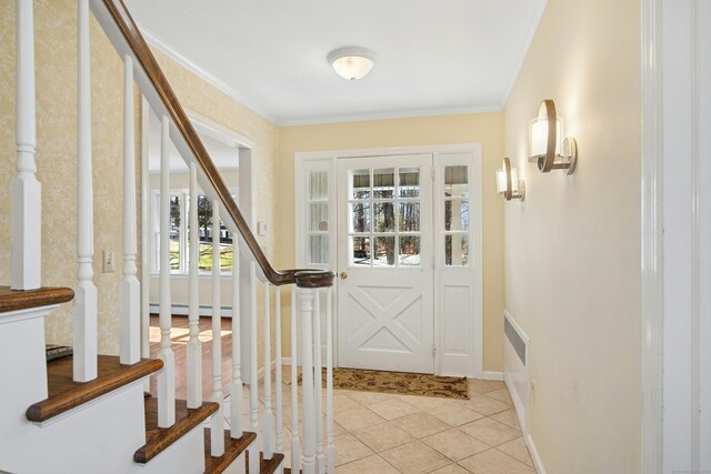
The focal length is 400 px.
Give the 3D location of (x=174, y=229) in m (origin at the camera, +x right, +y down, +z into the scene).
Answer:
(-3.14, -0.14, 6.92)

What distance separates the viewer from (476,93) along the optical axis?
331cm

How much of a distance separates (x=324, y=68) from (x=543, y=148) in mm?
1783

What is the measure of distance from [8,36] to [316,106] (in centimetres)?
233

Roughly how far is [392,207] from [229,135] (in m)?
1.59

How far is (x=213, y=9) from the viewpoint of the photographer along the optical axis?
6.85ft

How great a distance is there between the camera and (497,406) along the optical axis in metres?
3.03

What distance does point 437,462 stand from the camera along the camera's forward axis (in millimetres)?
2299

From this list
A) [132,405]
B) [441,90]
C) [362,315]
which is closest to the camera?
[132,405]

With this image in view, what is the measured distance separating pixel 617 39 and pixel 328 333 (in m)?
1.57

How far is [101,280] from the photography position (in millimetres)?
1952

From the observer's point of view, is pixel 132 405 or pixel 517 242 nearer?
pixel 132 405

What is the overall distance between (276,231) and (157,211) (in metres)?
3.01

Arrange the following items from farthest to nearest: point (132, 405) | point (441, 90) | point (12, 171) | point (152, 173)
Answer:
point (152, 173)
point (441, 90)
point (12, 171)
point (132, 405)

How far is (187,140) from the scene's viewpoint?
119cm

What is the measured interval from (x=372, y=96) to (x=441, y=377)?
2.56 m

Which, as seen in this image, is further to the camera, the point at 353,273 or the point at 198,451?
the point at 353,273

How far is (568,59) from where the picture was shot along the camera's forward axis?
161cm

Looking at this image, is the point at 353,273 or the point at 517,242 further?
the point at 353,273

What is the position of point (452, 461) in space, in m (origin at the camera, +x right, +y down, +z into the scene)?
(0.56, 1.30, 2.31)

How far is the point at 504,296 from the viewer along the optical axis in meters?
3.51

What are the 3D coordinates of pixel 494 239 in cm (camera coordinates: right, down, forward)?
(125, 2, 358)

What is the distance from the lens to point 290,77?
9.72 feet
